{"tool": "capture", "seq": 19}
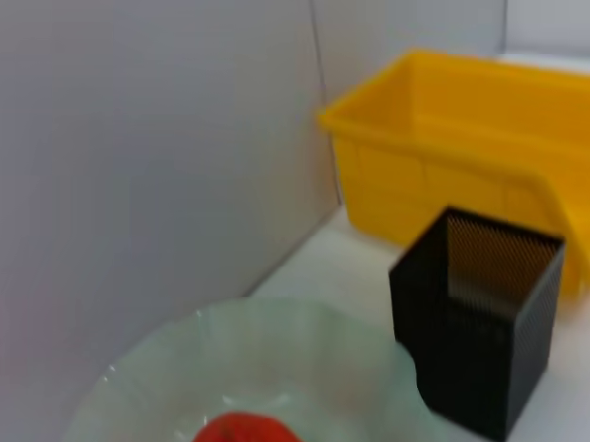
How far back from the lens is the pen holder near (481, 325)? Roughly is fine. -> The camera is 30cm from the pen holder near (481, 325).
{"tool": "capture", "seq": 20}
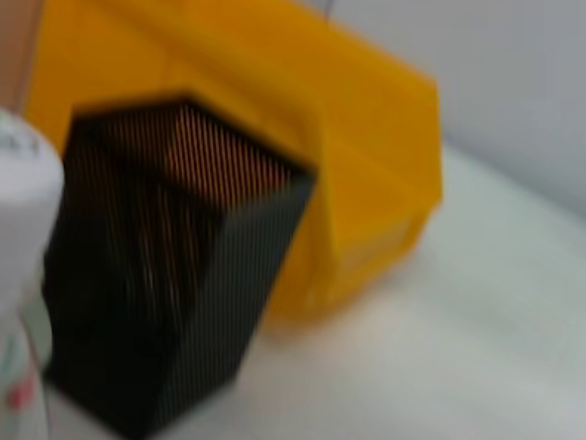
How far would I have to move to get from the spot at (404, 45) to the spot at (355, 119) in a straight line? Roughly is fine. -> Looks like 35cm.
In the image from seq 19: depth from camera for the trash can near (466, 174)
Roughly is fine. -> I'd say 40cm.
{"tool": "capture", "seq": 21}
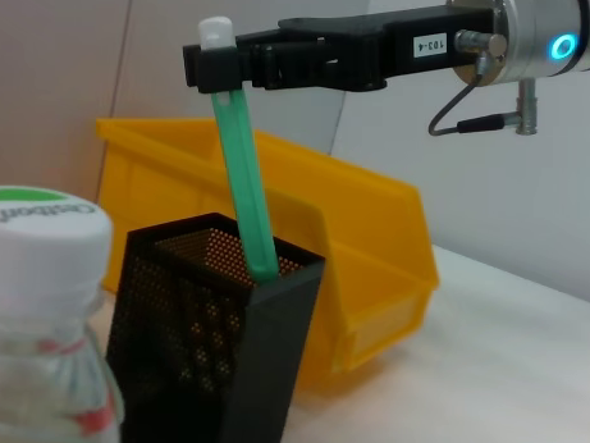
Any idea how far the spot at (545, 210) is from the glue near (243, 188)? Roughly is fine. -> I'd say 58cm.
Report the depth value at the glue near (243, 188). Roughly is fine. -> Close to 36cm.
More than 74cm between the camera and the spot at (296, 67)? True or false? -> False
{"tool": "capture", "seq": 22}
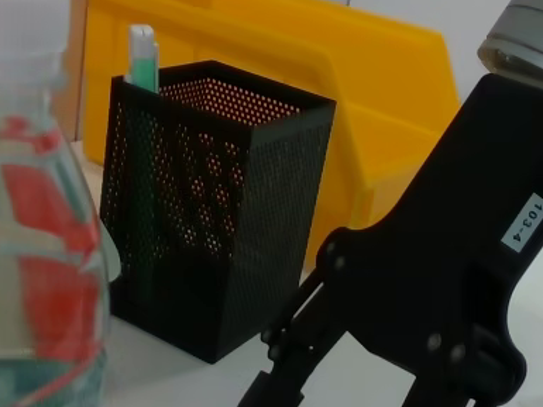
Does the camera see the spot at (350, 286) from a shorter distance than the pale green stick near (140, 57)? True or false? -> True
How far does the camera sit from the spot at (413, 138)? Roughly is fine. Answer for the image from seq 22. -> The depth is 55cm.
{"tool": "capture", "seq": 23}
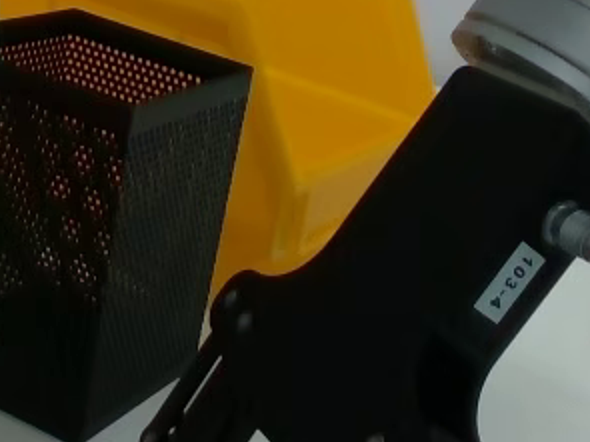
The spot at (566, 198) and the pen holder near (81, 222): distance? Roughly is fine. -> About 15cm, straight-line.
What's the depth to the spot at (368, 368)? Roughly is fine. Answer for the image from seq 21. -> It's about 54cm away.
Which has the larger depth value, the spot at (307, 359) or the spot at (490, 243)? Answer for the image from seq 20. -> The spot at (490, 243) is farther.
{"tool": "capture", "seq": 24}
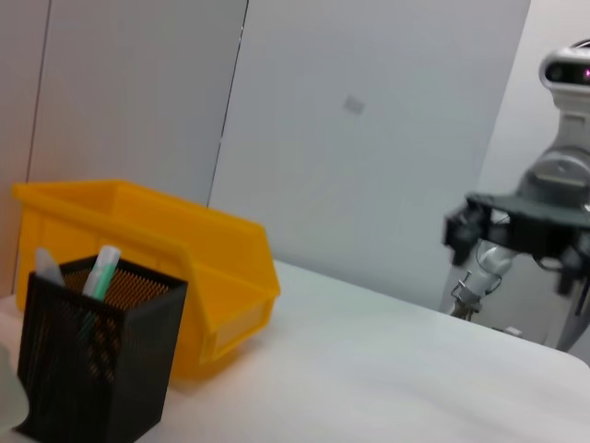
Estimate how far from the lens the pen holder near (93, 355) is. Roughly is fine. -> Around 34cm.
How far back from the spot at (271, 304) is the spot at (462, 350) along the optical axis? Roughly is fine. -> by 14cm
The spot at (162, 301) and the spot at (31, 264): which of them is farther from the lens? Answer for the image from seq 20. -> The more distant is the spot at (162, 301).
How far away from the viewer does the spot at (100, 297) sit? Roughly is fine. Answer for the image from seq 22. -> Roughly 19cm from the viewpoint.
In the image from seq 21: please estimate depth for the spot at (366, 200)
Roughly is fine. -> The camera is 57cm from the spot at (366, 200).
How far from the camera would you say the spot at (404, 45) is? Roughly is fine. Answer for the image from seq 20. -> Looks like 87cm.
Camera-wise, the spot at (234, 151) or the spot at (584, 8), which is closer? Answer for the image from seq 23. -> The spot at (584, 8), by the look of it.
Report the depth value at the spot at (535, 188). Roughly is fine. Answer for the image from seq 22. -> The depth is 24cm.
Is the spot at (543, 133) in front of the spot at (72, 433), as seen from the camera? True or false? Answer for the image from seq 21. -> False
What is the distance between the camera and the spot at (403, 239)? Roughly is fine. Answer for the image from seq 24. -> 87cm from the camera.
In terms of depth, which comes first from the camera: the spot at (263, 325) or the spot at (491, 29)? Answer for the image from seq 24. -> The closer one is the spot at (263, 325).
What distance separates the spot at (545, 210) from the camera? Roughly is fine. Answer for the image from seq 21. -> Looks like 85cm.
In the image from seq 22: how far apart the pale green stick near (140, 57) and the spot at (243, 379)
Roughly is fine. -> Roughly 14cm.
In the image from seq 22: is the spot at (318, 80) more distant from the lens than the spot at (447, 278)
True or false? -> True
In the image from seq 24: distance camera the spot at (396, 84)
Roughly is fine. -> I'd say 83cm.
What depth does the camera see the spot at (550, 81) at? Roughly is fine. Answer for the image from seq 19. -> Looks like 46cm.
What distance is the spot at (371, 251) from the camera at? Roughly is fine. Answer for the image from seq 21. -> The camera is 57cm from the spot at (371, 251).
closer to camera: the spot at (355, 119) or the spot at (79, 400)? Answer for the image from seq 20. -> It looks like the spot at (79, 400) is nearer.
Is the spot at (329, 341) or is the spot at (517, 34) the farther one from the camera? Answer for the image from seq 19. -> The spot at (517, 34) is deeper.
